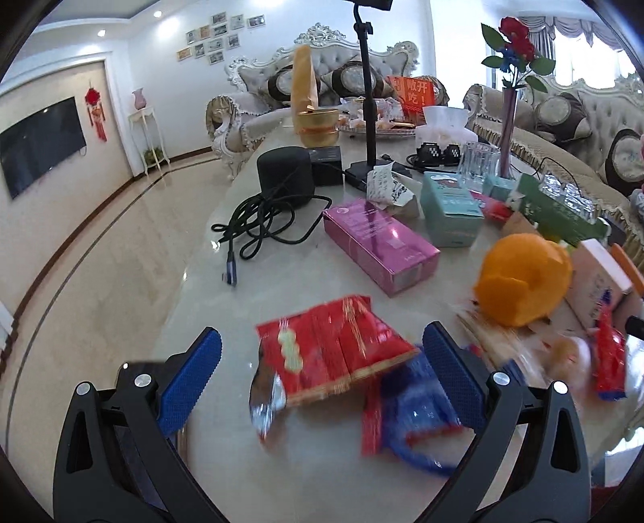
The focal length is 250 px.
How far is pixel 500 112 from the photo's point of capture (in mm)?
1086

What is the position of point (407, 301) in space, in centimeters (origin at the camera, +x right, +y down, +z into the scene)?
(7.3, 3.4, 19.8)

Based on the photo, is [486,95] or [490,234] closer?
[490,234]

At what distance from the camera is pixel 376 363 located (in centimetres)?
11.7

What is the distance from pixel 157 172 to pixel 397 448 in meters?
3.684

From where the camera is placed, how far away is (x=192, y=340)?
0.605ft

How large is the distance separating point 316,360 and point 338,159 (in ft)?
1.054

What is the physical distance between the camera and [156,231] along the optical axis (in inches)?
53.64

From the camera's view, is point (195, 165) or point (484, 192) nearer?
point (484, 192)

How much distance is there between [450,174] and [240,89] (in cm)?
219.1

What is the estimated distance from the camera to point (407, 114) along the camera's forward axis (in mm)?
673

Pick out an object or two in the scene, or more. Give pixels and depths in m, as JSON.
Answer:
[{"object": "pink carton", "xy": [378, 241], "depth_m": 0.220}, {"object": "red snack wrapper", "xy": [333, 350], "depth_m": 0.129}, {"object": "blue wrapper", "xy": [415, 410], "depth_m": 0.102}, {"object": "orange crumpled bag", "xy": [523, 278], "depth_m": 0.121}]

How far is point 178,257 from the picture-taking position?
1.112 m

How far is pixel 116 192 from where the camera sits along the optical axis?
2314 mm

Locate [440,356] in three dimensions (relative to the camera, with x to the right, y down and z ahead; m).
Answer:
(0.051, 0.040, 0.091)

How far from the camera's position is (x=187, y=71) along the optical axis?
208.5 centimetres

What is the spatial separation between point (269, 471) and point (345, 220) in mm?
229

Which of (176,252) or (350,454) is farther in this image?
(176,252)
